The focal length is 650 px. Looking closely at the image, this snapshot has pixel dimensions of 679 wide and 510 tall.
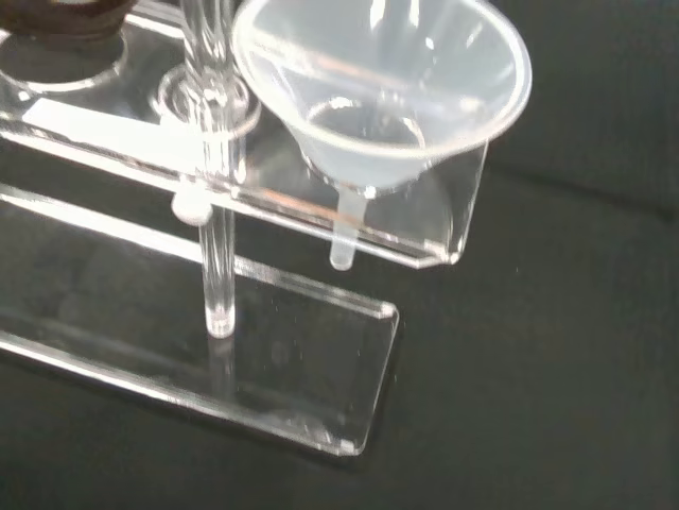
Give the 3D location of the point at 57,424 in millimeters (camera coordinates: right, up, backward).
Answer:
(-148, -88, -340)

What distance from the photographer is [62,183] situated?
16.68 inches

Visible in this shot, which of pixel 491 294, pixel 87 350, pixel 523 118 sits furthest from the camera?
pixel 523 118

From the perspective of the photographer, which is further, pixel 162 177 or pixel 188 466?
pixel 188 466

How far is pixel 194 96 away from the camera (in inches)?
9.13

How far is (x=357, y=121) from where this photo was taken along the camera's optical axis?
22.9cm

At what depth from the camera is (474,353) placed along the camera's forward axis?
0.396 m

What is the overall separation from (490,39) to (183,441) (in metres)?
0.251

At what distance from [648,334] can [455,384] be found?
0.139m

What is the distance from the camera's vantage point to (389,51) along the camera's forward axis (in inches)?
8.94

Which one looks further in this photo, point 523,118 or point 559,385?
point 523,118

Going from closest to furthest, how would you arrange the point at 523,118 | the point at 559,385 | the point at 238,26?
the point at 238,26
the point at 559,385
the point at 523,118

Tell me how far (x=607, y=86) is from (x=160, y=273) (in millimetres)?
405

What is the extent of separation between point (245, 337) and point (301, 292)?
0.150ft

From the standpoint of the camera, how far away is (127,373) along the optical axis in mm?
359

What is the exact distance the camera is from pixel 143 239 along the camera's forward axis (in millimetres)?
408

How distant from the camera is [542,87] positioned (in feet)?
1.791

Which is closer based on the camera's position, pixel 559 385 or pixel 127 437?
pixel 127 437

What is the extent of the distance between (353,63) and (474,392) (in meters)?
0.226

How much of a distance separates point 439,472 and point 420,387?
49 millimetres

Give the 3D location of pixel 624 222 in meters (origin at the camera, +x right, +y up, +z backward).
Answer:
(0.204, 0.024, -0.473)

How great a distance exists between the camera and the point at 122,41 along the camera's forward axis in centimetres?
24.8

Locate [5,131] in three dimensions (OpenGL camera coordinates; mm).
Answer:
(-111, 41, -215)
